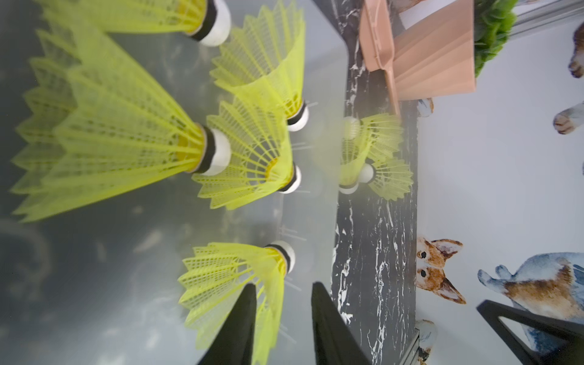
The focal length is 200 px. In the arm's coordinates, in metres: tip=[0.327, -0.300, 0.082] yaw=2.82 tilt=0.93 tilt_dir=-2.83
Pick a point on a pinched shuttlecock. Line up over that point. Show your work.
Pinched shuttlecock: at (224, 266)
Going straight down, the gripper lands at: (220, 261)
Gap right in the picture: about 0.003 m
Gap up in the picture: about -0.004 m
Picture right, in the arm's axes = (cos(yaw), sin(yaw)) = (cos(2.82), sin(2.82)) = (-0.949, 0.316)
Picture up, in the arm's axes = (-sin(yaw), cos(yaw)) = (-0.316, -0.949)
Move = gap right * picture right + gap up * picture up = 0.003 * (-0.949, 0.316) + (-0.004) * (-0.316, -0.949) = (-0.002, 0.005) m
Target = tip + move = (0.327, -0.300) + (-0.002, 0.005) = (0.325, -0.295) m
Distance to move = sqrt((-0.002)^2 + 0.005^2) = 0.005 m
Lined up before moving (within 0.02 m)? 0.005 < 0.02, so yes
